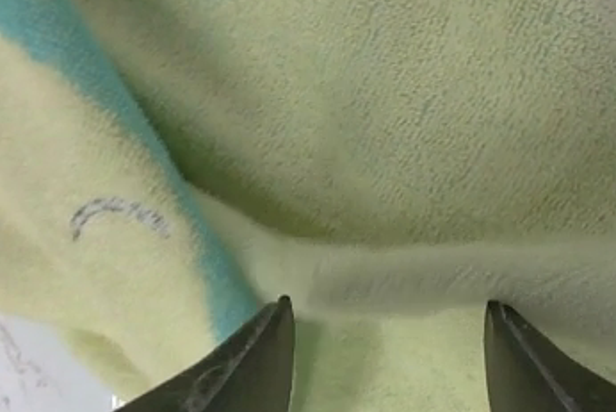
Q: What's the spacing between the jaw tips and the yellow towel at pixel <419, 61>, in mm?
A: About 59 mm straight-line.
